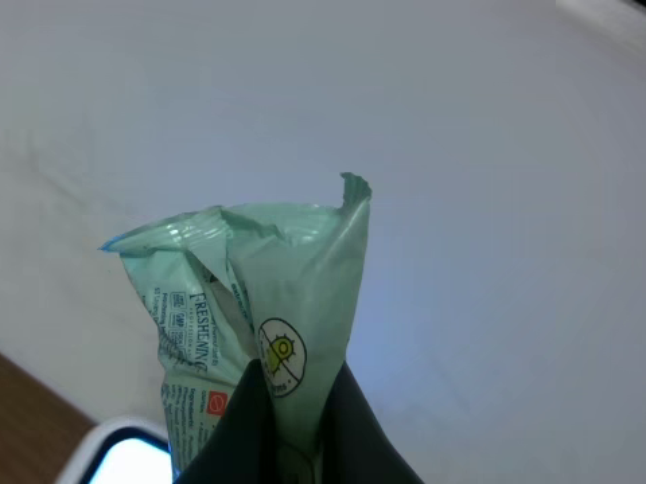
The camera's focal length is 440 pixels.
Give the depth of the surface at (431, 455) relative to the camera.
23.4 centimeters.

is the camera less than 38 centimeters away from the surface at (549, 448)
Yes.

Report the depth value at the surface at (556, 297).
20.3 centimeters.

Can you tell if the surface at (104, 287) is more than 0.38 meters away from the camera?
No.

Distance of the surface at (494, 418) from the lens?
22.3 centimeters.

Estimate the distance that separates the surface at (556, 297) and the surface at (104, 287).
23.7 centimeters.

